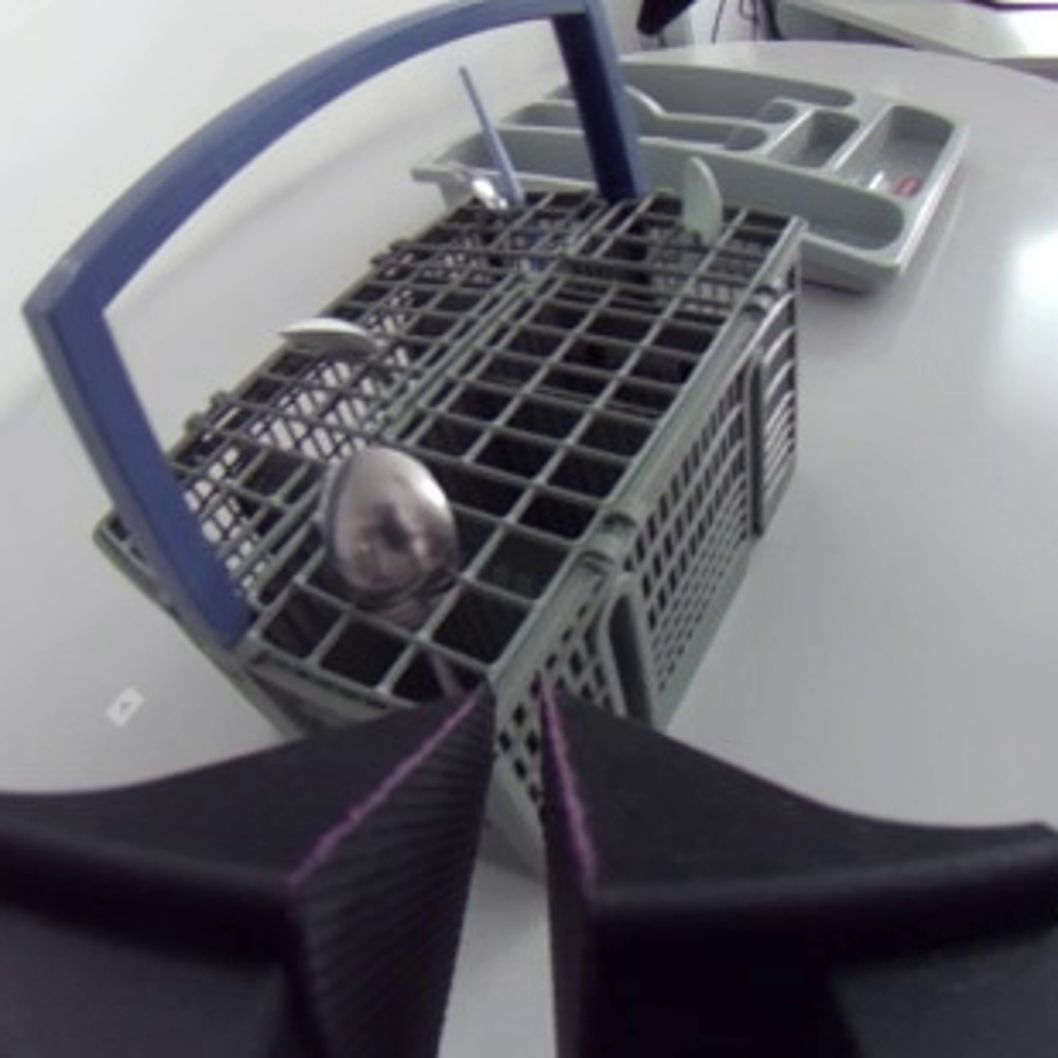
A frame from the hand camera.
Operator: Does the spoon measure less than 5.4 centimetres from side to side?
Robot: yes
Operator: camera to the spoon distance pls
Answer in a sentence.
Robot: I'd say 16 centimetres.
